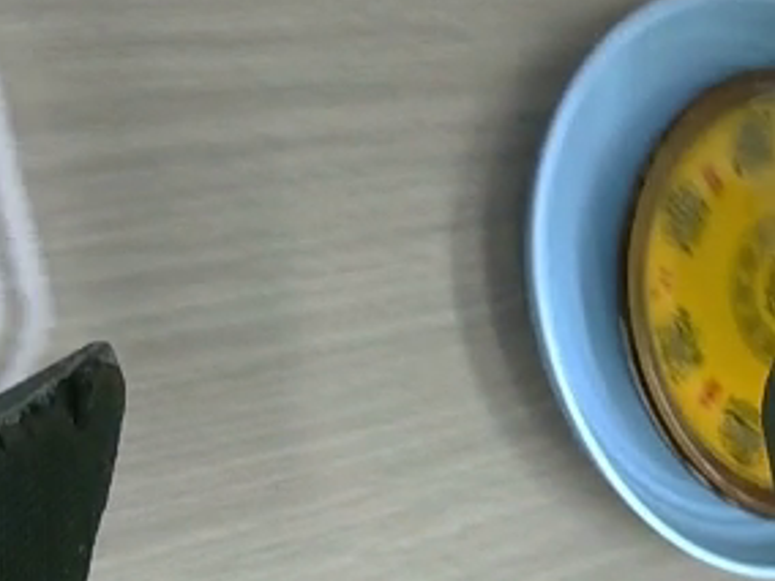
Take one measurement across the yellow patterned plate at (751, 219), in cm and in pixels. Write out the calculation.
Real span ≈ 14.5 cm
Opposite edges: (744, 505), (764, 71)
Span in the image = √((764 − 744)² + (505 − 71)²) = 434 px
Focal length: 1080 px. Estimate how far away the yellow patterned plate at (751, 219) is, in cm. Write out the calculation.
Distance = focal length × real span ÷ span in the image = 1080 × 14.5 ÷ 434 = 36.1 cm
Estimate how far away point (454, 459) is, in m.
0.33
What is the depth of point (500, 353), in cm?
33.8
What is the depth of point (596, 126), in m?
0.34
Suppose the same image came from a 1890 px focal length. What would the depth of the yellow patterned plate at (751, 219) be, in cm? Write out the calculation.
Distance = focal length × real span ÷ span in the image = 1890 × 14.5 ÷ 434 = 63.1 cm
